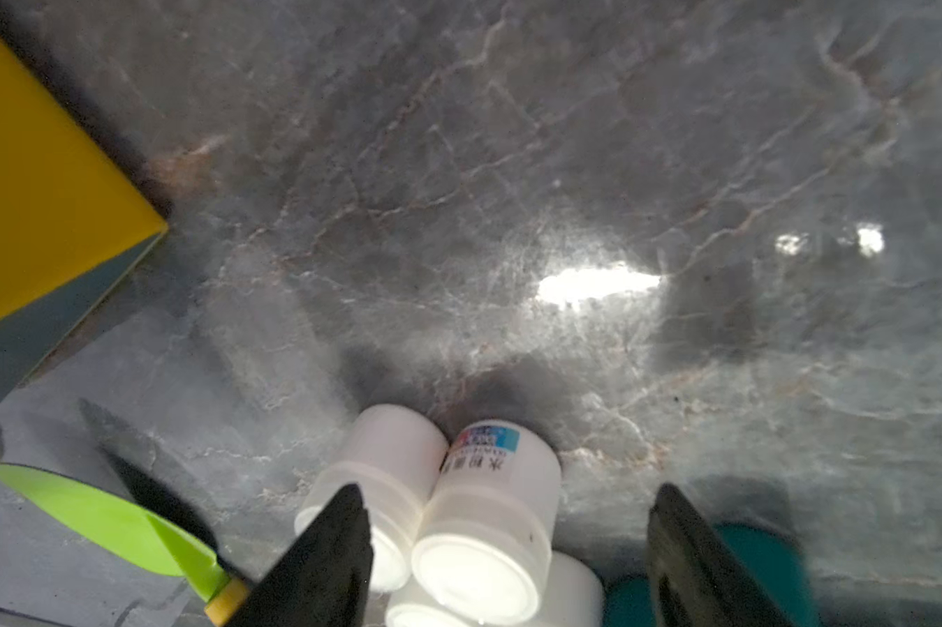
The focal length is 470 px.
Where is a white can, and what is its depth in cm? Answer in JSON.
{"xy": [395, 446], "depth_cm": 13.3}
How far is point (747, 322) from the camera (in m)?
0.100
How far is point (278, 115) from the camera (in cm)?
10.7
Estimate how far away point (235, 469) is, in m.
0.189
